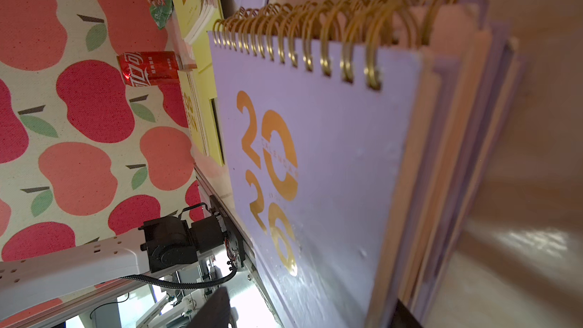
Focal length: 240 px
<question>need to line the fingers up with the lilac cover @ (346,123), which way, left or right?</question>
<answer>right</answer>
